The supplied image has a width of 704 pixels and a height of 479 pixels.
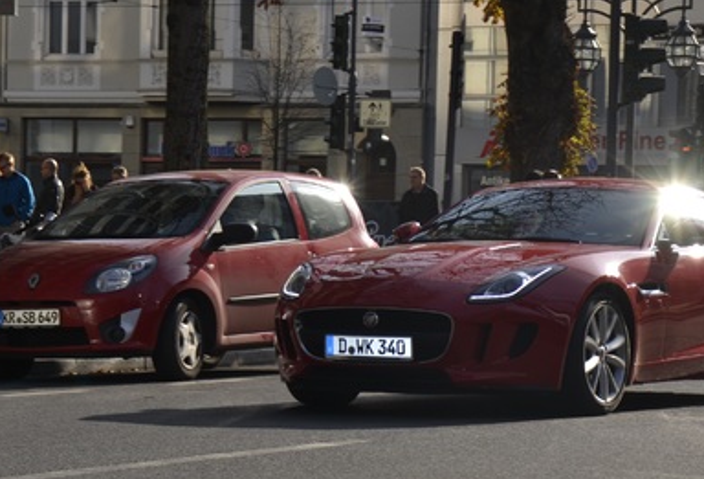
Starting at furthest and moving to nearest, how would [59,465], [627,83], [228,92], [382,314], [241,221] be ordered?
[228,92] → [627,83] → [241,221] → [382,314] → [59,465]

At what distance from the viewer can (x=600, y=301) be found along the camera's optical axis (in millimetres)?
13296

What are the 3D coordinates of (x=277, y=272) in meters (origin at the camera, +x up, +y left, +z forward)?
(-0.25, 0.56, 18.41)

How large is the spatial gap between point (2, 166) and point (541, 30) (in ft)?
20.3

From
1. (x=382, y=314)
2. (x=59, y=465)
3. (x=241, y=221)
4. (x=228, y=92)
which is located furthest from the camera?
(x=228, y=92)

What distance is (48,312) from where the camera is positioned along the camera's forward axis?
16859mm

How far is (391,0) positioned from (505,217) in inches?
1935

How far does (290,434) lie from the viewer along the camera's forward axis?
1194 cm

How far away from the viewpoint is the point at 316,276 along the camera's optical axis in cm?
1344

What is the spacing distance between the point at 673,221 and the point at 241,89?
47897 millimetres

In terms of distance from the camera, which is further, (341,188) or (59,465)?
(341,188)

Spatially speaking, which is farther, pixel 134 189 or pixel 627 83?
pixel 627 83

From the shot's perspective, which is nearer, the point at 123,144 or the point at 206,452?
the point at 206,452

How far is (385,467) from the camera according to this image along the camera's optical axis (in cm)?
1043

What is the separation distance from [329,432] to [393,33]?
51.2 metres

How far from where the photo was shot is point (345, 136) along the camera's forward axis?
3510cm

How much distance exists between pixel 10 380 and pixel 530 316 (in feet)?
19.2

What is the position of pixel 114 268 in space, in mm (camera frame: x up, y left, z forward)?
(-204, 1653, 16942)

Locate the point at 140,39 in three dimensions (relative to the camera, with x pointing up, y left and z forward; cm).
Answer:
(527, 558, 6428)

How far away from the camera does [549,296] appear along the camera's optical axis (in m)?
12.9

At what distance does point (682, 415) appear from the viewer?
13570 millimetres

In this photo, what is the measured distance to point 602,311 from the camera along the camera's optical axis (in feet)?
43.7

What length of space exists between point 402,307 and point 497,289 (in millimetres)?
513
